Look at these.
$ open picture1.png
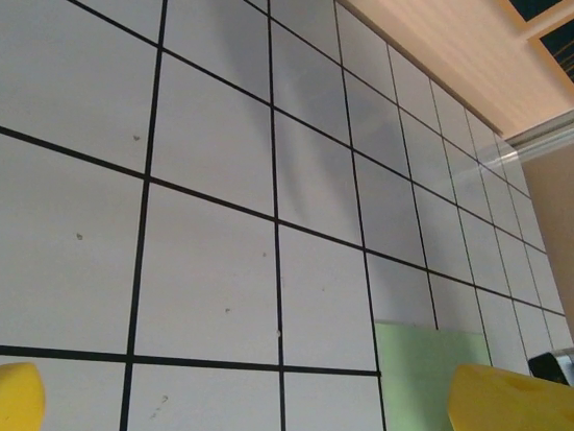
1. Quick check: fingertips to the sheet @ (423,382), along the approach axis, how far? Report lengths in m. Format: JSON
{"result_m": 0.184}
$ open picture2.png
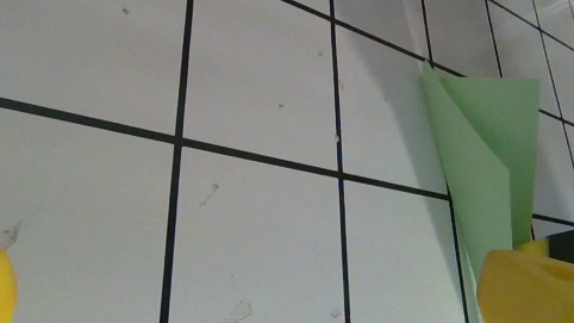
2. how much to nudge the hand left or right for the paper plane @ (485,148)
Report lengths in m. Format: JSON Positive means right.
{"right_m": 0.145}
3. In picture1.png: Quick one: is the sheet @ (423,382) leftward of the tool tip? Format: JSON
{"result": false}
